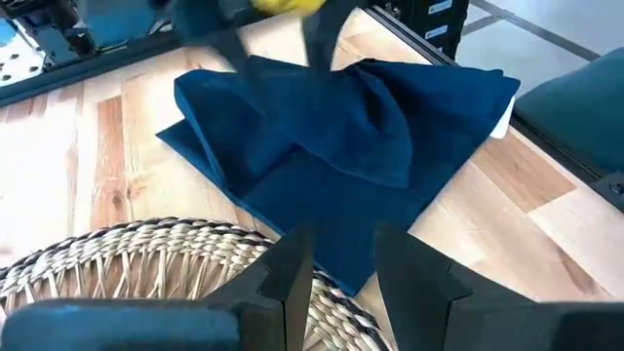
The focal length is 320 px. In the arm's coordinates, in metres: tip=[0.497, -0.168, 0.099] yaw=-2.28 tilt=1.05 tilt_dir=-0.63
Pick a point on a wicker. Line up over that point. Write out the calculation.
Wicker: pixel (325, 310)
Where the gripper would land: (355, 318)
Offset right in the image: about -0.017 m
Offset up in the image: about 0.005 m
Image right, in the arm's axes = (cos(yaw), sin(yaw)) = (cos(-2.28), sin(-2.28)) = (-0.651, -0.759)
Image up, in the arm's axes = (-sin(yaw), cos(yaw)) = (0.759, -0.651)
Move = offset right * image right + offset up * image up = -0.017 * (-0.651, -0.759) + 0.005 * (0.759, -0.651) = (0.015, 0.010) m
Target = tip + move = (0.497, -0.168) + (0.015, 0.010) = (0.512, -0.158) m
Distance to move = sqrt(0.015^2 + 0.010^2) = 0.018 m
Already lined up (within 0.02 m)? 0.018 < 0.02, so yes
